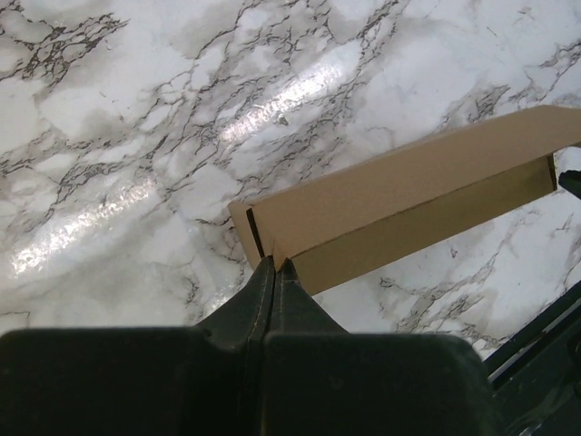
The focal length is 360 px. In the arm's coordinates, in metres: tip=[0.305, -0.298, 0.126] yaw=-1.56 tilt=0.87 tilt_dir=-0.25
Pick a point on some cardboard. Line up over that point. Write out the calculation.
Cardboard: pixel (346, 222)
Spot straight below the gripper: (240, 243)
Gap right in the image ≈ 0.021 m
Gap up in the image ≈ 0.019 m
Image right, in the arm's axes = (cos(yaw), sin(yaw)) = (cos(-1.56), sin(-1.56)) = (0.011, -1.000)
Image up, in the arm's axes = (-sin(yaw), cos(yaw)) = (1.000, 0.011)
Move = gap right * image right + gap up * image up = 0.021 * (0.011, -1.000) + 0.019 * (1.000, 0.011) = (0.019, -0.021) m
New position = tip + move = (0.305, -0.298) + (0.019, -0.021) = (0.324, -0.319) m
Length of the move = sqrt(0.019^2 + (-0.021)^2) = 0.028 m
Already lined up (within 0.02 m)? 0.028 >= 0.02, so no
